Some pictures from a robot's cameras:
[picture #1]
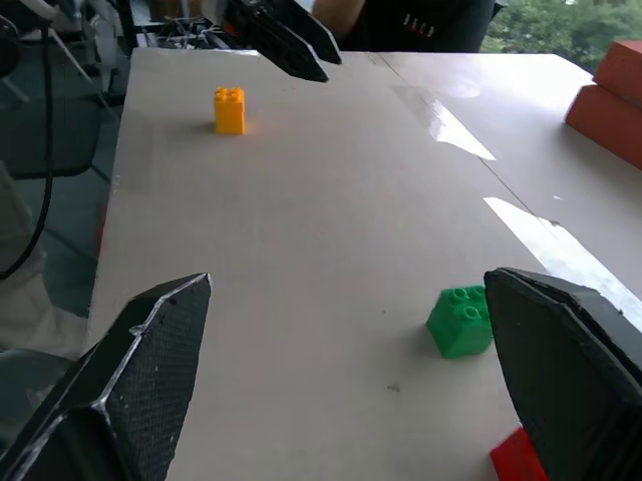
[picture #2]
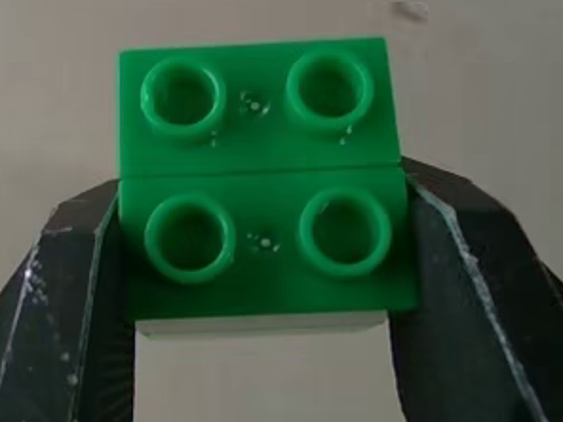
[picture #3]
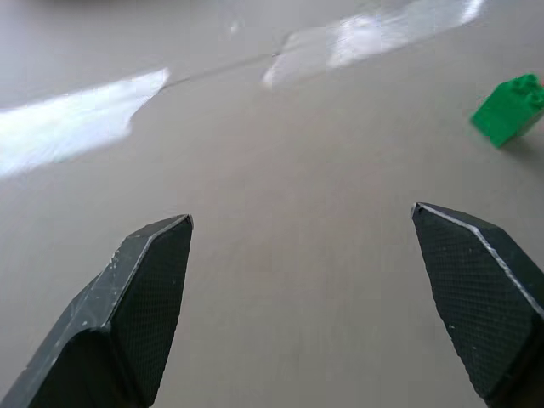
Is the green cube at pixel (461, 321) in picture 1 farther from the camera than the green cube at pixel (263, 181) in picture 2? yes
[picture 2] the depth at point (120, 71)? 0.087 metres
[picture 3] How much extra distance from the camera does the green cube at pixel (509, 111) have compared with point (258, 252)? 0.047 metres
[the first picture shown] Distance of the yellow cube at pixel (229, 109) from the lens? 0.418 metres
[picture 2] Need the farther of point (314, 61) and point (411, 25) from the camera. point (411, 25)
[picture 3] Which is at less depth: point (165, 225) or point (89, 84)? point (165, 225)
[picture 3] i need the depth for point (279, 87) 0.263 metres
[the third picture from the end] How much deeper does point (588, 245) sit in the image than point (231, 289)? 0.071 metres
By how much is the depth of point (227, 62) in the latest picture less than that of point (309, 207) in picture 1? 0.077 metres
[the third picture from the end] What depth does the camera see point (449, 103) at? 0.547 metres
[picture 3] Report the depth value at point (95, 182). 0.208 metres
